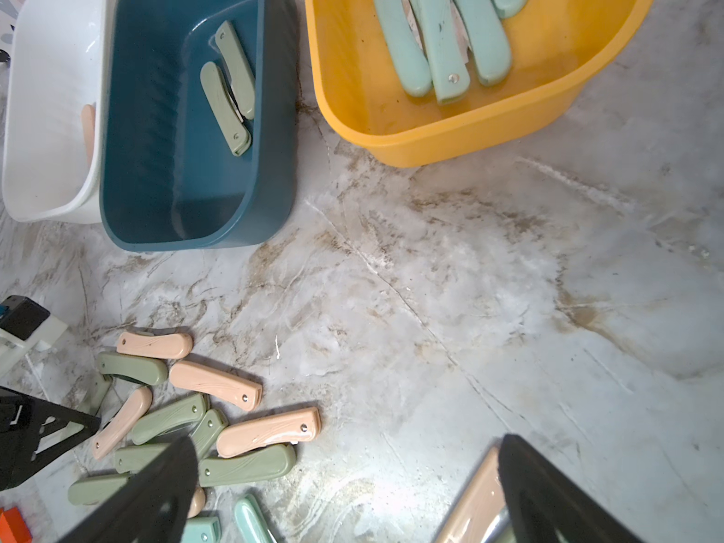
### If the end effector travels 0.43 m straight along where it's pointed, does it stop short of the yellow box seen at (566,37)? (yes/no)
no

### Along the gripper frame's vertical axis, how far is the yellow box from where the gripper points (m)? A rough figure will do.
You need 0.12 m up.

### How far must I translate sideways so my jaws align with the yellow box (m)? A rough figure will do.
It's 0.13 m to the right.

